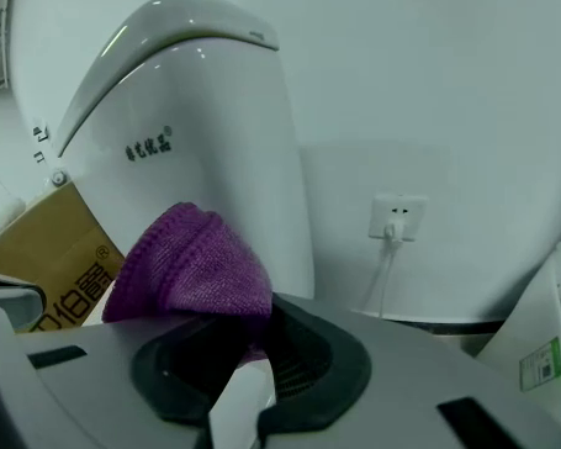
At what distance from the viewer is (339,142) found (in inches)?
9.55

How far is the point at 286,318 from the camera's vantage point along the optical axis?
0.086 metres

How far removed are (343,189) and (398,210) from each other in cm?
9.5

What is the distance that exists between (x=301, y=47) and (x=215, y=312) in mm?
285

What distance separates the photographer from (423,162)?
220 millimetres

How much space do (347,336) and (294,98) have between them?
10.45 inches

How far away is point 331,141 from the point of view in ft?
0.805

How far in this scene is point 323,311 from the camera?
8.8 centimetres

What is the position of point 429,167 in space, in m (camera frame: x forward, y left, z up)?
(0.222, -0.212, 0.073)

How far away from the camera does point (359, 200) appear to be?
284 millimetres

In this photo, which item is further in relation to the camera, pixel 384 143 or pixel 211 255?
pixel 384 143

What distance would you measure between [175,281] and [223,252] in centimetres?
2.7

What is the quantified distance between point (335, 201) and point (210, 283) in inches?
10.08

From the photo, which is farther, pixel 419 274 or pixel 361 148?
pixel 419 274

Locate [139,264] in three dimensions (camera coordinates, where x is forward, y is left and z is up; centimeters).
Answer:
(7.6, 6.7, -2.1)

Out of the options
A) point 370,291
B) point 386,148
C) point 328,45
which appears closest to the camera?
point 328,45

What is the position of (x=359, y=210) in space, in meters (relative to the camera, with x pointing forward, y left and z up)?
(0.293, -0.128, 0.021)

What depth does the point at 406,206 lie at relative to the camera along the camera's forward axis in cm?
26.5

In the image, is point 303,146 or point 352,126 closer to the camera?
point 352,126

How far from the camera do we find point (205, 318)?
74 mm

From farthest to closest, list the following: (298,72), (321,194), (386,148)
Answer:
1. (321,194)
2. (386,148)
3. (298,72)

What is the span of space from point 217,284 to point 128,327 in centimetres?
4.2

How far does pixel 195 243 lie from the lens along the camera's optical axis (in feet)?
0.276
